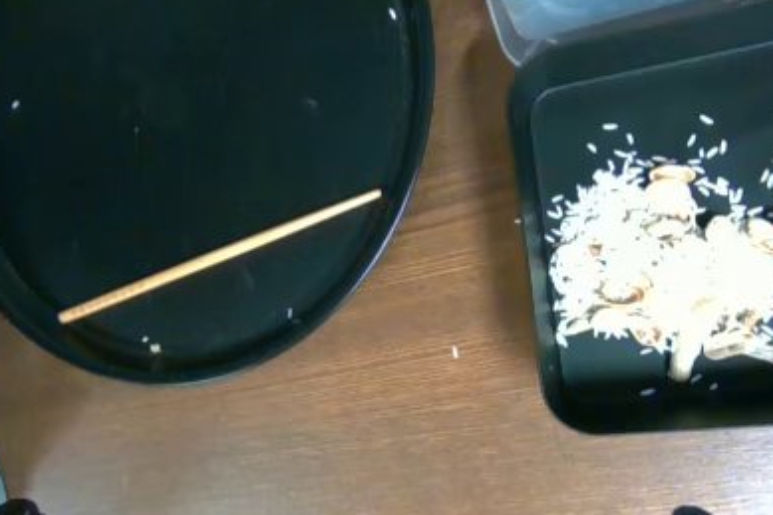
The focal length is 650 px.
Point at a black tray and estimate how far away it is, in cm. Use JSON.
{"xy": [728, 66], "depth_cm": 31.6}
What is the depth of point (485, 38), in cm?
35.2
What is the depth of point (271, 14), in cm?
38.5
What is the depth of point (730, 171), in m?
0.32
